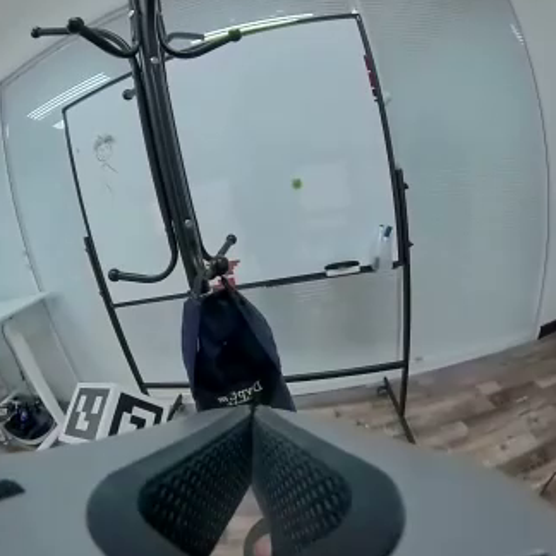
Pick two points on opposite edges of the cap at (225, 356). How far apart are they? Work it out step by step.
Physical size ≈ 12.3 cm
Edge pixels: (185, 366), (275, 344)
Size in pixels = √((275 − 185)² + (366 − 344)²) = 93 px
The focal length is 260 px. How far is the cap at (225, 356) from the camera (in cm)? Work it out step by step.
Depth = focal length × physical size ÷ size in pixels = 260 × 12.3 ÷ 93 = 34.4 cm
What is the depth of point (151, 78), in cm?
28.8
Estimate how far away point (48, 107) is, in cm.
110.0
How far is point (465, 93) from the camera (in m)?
0.918
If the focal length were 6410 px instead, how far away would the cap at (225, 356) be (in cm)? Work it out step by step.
Depth = focal length × physical size ÷ size in pixels = 6410 × 12.3 ÷ 93 = 847.8 cm
